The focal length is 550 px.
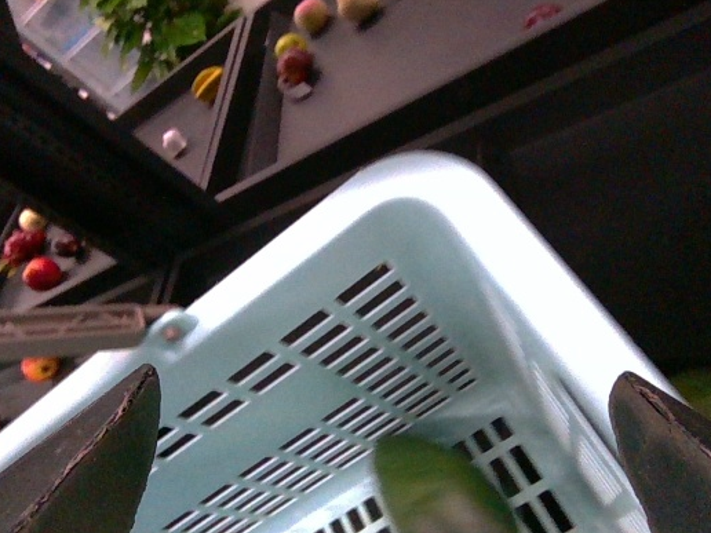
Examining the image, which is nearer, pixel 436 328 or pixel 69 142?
pixel 436 328

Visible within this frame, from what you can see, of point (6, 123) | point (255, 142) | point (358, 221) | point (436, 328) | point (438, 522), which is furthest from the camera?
point (255, 142)

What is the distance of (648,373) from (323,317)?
137mm

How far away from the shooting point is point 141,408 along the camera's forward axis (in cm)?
8.9

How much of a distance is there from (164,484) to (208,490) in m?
0.031

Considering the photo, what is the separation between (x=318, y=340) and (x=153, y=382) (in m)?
0.162

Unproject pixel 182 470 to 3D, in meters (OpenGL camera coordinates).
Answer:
(-0.089, -0.105, -0.278)

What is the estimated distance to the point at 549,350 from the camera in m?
0.154

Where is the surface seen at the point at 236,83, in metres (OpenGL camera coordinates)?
(-0.282, 0.432, -1.284)

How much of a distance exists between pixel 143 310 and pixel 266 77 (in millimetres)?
1201

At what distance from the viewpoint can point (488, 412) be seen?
0.343 metres

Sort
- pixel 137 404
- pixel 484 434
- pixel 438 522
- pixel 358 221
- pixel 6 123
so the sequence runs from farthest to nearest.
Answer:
pixel 6 123 → pixel 484 434 → pixel 358 221 → pixel 137 404 → pixel 438 522

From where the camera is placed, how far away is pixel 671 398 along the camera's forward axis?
0.088 metres

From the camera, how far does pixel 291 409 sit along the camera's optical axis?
275 mm

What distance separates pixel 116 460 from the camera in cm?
8.2

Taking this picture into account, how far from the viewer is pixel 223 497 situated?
1.024ft

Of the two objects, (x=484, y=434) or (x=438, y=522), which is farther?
(x=484, y=434)

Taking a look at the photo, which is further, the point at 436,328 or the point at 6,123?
the point at 6,123

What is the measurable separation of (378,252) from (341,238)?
19 mm

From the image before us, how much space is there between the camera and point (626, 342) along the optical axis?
14.3cm

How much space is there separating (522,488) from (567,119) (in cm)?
50.7

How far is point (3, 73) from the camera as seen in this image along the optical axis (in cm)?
72.3

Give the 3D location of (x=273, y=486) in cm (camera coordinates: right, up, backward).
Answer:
(-4.9, -13.1, -32.4)
